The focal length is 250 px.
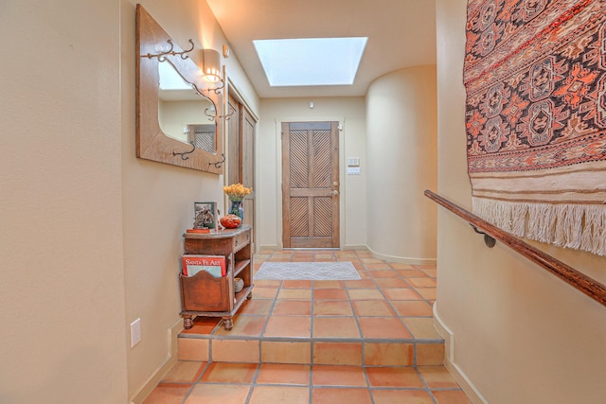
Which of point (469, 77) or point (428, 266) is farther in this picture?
point (428, 266)

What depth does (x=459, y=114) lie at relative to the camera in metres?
1.34

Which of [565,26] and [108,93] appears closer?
[565,26]

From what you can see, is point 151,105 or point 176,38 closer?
point 151,105

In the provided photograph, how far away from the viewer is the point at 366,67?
10.3ft

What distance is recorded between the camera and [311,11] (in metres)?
2.14

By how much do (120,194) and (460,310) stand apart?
1.78 meters

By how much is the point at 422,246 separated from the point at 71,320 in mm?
3240

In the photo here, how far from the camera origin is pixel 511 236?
0.92 metres

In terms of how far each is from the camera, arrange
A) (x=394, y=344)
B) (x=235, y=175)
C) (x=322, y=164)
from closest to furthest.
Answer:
(x=394, y=344) < (x=235, y=175) < (x=322, y=164)

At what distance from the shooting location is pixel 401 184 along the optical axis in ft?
10.5

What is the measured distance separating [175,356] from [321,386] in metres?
0.90

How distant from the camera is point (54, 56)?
2.54 feet

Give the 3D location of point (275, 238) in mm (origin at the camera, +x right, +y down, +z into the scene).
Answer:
(-466, 616, 4121)

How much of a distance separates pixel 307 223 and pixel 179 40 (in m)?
3.03

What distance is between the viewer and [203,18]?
1.96 meters

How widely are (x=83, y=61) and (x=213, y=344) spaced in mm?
1543

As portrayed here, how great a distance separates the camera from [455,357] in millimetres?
1388

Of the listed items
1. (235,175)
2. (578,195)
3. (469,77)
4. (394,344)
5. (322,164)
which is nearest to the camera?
(578,195)

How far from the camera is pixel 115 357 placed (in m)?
1.02

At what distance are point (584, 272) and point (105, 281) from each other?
1.62 meters

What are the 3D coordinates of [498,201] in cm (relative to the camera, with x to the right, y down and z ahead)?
(82, 0, 103)

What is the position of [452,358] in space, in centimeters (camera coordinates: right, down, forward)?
(85, 90, 142)
